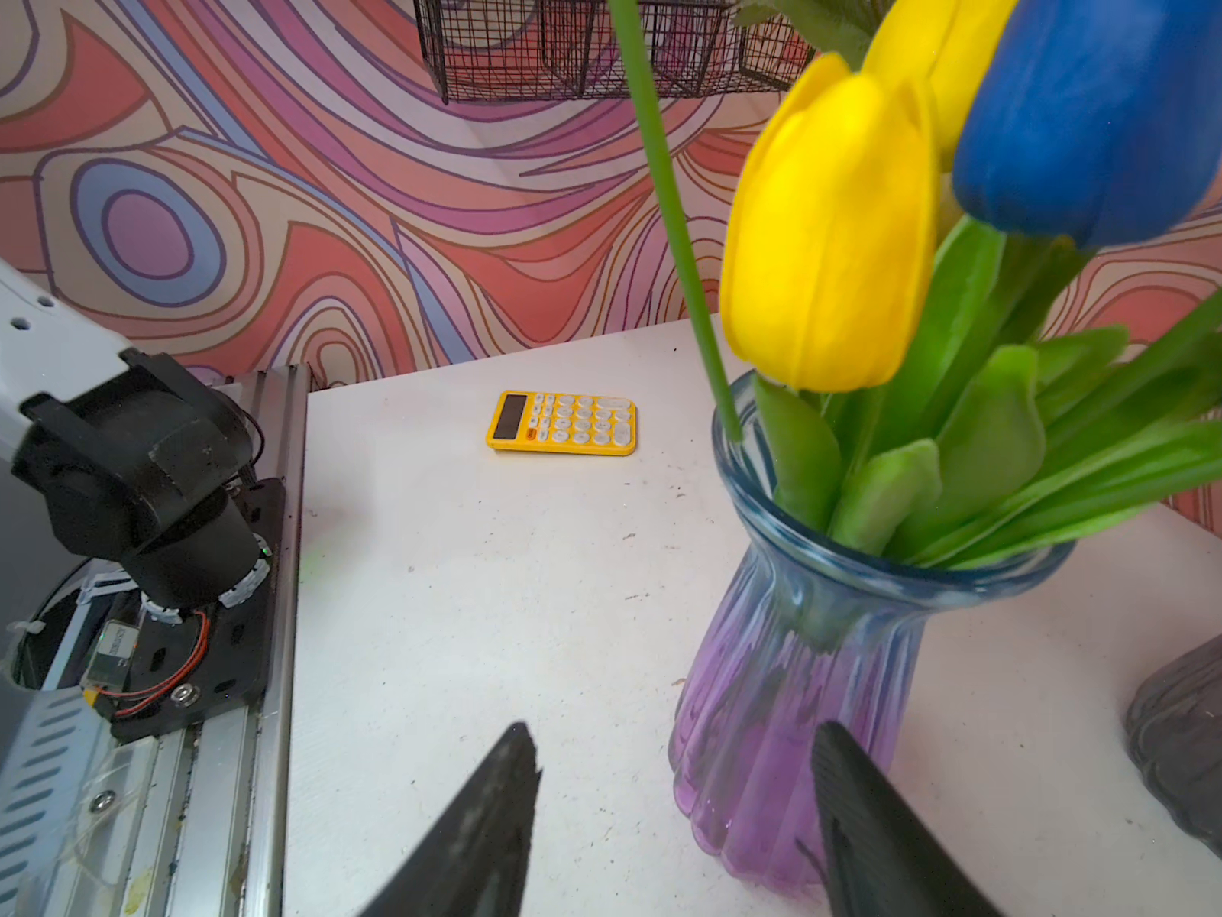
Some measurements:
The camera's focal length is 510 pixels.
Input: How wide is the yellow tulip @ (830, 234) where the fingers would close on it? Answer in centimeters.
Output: About 3.1 cm
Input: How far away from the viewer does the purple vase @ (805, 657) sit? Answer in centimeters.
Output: About 17.1 cm
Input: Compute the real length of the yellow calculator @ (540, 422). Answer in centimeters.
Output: About 14.0 cm
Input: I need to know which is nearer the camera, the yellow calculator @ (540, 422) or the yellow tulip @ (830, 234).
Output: The yellow tulip
